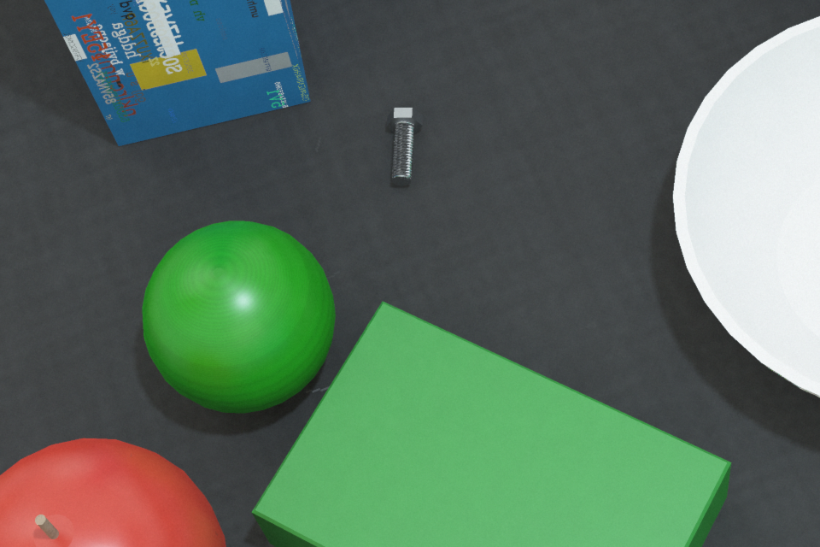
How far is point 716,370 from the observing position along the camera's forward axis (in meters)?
0.463

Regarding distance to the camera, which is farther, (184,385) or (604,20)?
(604,20)

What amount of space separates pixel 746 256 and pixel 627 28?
0.091m

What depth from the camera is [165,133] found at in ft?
1.700

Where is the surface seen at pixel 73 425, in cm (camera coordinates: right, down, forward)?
(-9.4, 4.3, 47.8)

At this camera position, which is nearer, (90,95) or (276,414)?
(276,414)

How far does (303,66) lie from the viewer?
526mm

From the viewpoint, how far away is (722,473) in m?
0.422

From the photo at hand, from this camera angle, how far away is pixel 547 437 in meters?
0.432

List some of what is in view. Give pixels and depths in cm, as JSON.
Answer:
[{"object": "box", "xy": [479, 457], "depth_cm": 43.1}]

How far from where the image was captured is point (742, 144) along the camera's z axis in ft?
1.544

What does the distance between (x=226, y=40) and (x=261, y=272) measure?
0.270 feet

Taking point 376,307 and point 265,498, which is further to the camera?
point 376,307

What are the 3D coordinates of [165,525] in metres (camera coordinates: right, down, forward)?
(-0.058, 0.059, 0.403)

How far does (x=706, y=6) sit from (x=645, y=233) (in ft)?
0.265

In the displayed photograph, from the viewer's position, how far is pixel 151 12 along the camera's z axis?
0.467m

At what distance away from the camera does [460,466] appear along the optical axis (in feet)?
1.413

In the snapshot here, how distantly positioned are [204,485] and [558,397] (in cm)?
10.2
